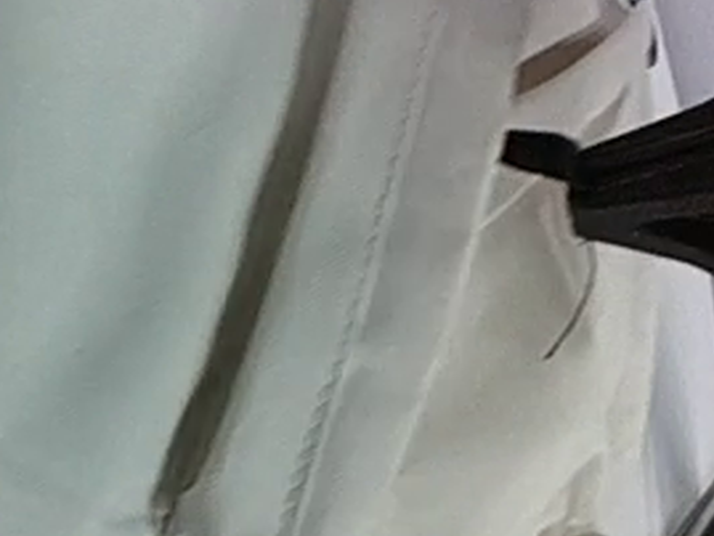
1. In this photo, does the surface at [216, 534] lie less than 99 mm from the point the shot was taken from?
no
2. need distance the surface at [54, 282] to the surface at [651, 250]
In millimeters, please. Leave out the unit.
131
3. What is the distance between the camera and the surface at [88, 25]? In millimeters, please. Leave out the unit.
154
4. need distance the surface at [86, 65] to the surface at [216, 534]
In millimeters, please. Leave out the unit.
102
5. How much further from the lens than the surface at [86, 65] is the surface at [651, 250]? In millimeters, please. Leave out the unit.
47
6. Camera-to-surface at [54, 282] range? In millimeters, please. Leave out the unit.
155
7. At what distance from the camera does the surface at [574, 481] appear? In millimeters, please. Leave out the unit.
278
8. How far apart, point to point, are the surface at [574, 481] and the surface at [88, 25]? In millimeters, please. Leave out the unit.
204
